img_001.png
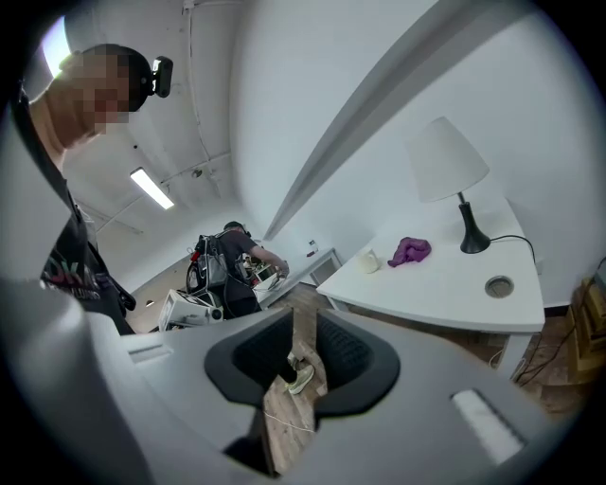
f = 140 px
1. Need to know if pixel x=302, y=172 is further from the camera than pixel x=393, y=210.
Yes.
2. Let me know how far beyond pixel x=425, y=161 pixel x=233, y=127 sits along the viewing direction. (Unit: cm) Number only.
135.5
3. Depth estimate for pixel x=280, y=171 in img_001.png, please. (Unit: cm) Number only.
127.2
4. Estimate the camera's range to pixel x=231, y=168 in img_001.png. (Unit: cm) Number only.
265.9
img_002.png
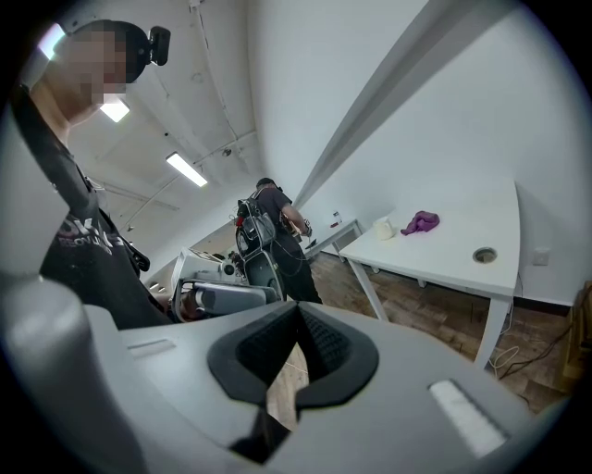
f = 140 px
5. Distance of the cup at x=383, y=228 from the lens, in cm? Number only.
59.7
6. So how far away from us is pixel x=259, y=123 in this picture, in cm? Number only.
198.6
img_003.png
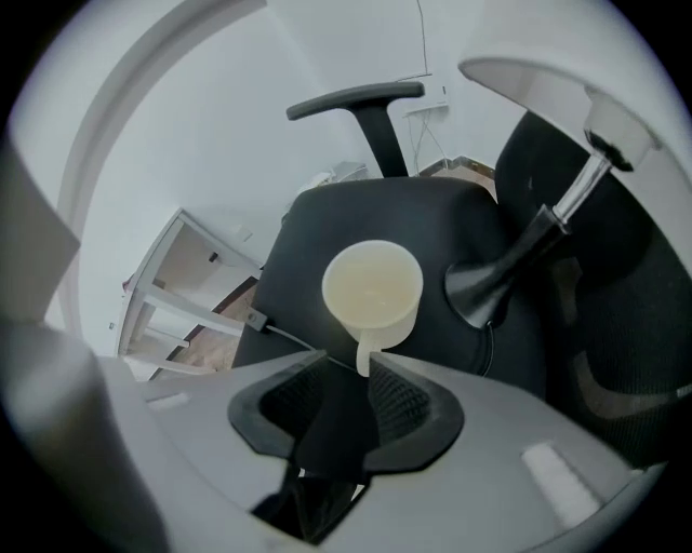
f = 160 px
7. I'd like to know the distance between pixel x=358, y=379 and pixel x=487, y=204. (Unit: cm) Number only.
33.3
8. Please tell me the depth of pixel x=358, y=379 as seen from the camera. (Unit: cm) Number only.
16.8
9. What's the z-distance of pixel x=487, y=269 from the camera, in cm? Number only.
16.2
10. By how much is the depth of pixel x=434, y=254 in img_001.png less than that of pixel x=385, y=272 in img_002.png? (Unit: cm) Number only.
107.3
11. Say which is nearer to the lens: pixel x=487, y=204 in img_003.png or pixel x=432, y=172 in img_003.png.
pixel x=487, y=204 in img_003.png
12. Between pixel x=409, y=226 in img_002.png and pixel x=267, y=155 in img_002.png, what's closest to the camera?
pixel x=409, y=226 in img_002.png
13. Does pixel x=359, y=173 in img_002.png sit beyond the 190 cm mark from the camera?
No.
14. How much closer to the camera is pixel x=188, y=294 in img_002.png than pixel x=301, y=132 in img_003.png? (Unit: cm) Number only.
49.6
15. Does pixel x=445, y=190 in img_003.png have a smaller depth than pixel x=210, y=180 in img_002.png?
Yes.
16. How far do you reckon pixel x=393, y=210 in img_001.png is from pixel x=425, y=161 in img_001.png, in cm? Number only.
54.7
